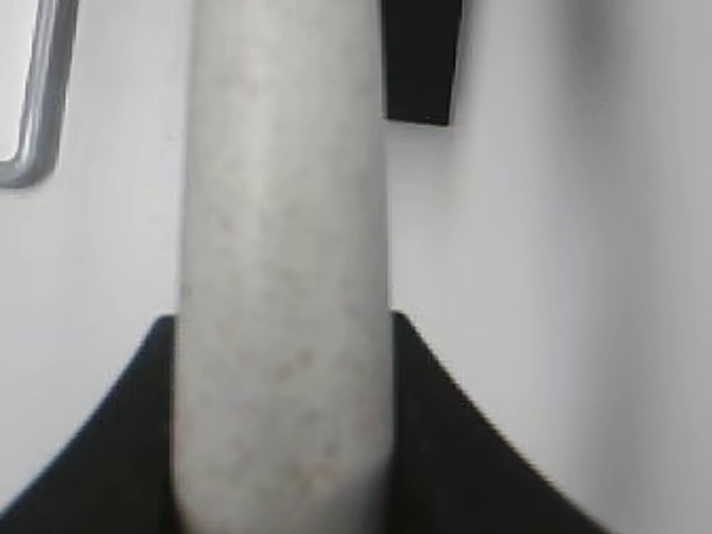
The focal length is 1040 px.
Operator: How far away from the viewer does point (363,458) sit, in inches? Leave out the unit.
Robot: 3.7
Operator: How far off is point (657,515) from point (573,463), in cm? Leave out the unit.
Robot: 2.9
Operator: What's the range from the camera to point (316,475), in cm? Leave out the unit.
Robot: 9.2
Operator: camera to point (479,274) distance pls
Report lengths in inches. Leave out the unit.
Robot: 13.3
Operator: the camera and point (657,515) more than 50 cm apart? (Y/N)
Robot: N
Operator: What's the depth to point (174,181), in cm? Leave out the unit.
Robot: 34.8
